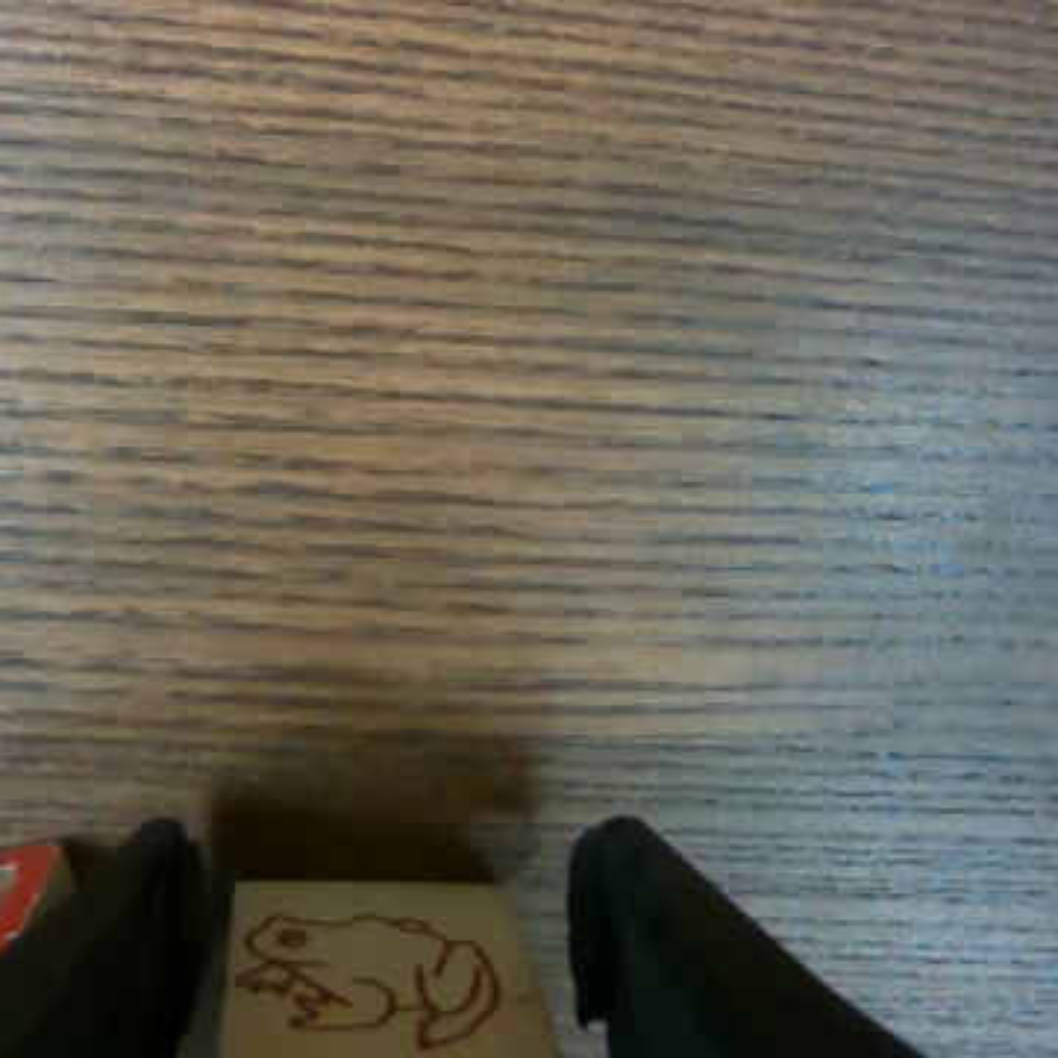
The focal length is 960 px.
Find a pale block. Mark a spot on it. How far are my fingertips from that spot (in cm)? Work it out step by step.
Where the fingertips would meet: at (393, 868), depth ≈ 9.5 cm
Pale block: at (377, 971), depth ≈ 8.8 cm
Ahead = object depth - fingertip depth = 8.8 - 9.5 = -0.7 cm
Right of the fingertips ≈ -0.1 cm
Down from the fingertips ≈ 0.7 cm
Straight-line distance = sqrt(ahead^2 + right^2 + down^2) = sqrt((-0.7)^2 + (-0.1)^2 + 0.7^2) = 1.0 cm
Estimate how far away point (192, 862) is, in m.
0.099
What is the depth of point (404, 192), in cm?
9.0
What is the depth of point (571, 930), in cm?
10.2
